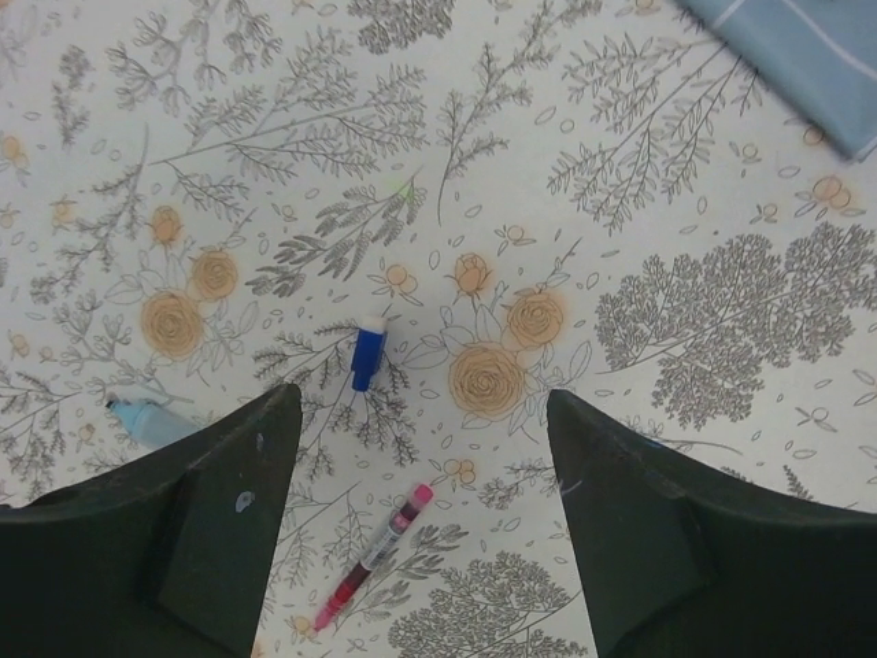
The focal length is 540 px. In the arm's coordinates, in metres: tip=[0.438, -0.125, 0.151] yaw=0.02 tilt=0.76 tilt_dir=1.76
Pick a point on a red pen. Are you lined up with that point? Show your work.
Red pen: at (421, 496)
Spot straight below the gripper: (467, 337)
Offset right in the image ≈ -0.024 m
Offset up in the image ≈ -0.088 m
Image right, in the arm's axes = (cos(yaw), sin(yaw)) = (cos(0.02), sin(0.02)) = (1.000, 0.020)
Image up, in the arm's axes = (-sin(yaw), cos(yaw)) = (-0.020, 1.000)
Move = offset right × image right + offset up × image up = -0.024 × (1.000, 0.020) + (-0.088) × (-0.020, 1.000) = (-0.022, -0.088) m
New position = tip + move = (0.438, -0.125) + (-0.022, -0.088) = (0.416, -0.213) m
Length of the move = √((-0.022)² + (-0.088)²) = 0.091 m
Lined up (within 0.02 m)? 0.091 ≥ 0.02, so no
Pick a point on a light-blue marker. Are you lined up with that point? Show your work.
Light-blue marker: at (147, 421)
Spot straight below the gripper: (467, 337)
Offset right in the image ≈ -0.182 m
Offset up in the image ≈ -0.052 m
Image right, in the arm's axes = (cos(yaw), sin(yaw)) = (cos(0.02), sin(0.02)) = (1.000, 0.020)
Image up, in the arm's axes = (-sin(yaw), cos(yaw)) = (-0.020, 1.000)
Move = offset right × image right + offset up × image up = -0.182 × (1.000, 0.020) + (-0.052) × (-0.020, 1.000) = (-0.181, -0.056) m
New position = tip + move = (0.438, -0.125) + (-0.181, -0.056) = (0.257, -0.181) m
Length of the move = √((-0.181)² + (-0.056)²) = 0.189 m
Lined up (within 0.02 m)? 0.189 ≥ 0.02, so no
